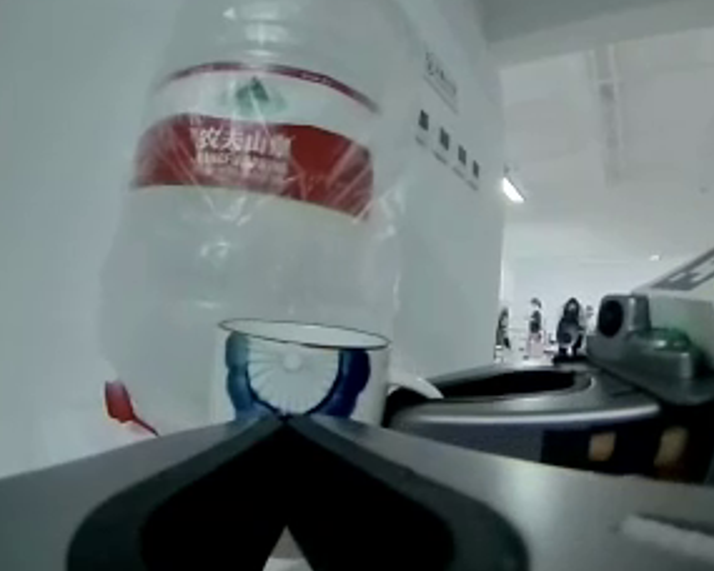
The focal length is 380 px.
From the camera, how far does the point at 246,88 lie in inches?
9.19

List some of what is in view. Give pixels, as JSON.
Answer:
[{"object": "cup", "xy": [304, 369]}]

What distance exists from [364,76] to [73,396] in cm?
40.2

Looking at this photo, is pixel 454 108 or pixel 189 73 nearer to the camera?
pixel 189 73

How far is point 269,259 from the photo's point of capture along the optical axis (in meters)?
0.23

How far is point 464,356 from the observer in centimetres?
118.9

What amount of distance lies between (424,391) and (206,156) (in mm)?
196

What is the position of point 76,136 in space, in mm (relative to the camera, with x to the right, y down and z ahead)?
(-268, -141, 283)

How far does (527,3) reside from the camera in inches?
52.47

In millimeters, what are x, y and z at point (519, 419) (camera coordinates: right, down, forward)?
(54, 45, 122)

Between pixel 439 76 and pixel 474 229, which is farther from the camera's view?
pixel 474 229

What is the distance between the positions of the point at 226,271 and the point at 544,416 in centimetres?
18.6

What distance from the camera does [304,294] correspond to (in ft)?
0.80

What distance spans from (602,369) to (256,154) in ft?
0.75

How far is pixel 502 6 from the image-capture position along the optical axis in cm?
138.5

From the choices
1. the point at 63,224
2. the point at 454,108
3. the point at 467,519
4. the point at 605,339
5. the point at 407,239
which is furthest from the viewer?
the point at 454,108

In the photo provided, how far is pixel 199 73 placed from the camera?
0.23 m

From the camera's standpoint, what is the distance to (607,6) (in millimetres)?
1168
